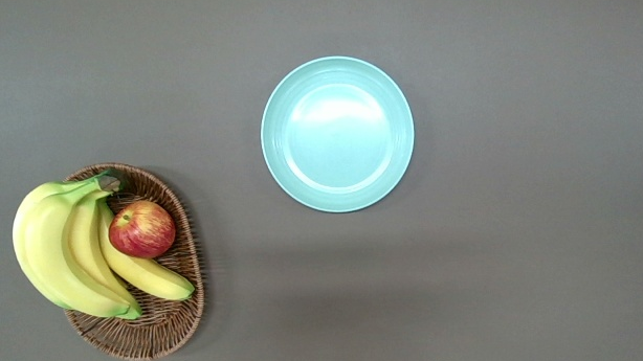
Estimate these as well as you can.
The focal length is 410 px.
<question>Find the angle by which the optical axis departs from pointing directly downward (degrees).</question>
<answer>5 deg</answer>
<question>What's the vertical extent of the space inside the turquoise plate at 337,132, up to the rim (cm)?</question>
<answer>1.5 cm</answer>
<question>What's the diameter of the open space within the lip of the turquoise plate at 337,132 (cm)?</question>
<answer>18.6 cm</answer>
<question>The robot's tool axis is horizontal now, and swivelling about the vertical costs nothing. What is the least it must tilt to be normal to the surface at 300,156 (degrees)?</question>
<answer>88 deg</answer>
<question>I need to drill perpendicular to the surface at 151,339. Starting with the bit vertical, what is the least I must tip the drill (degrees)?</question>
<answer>36 deg</answer>
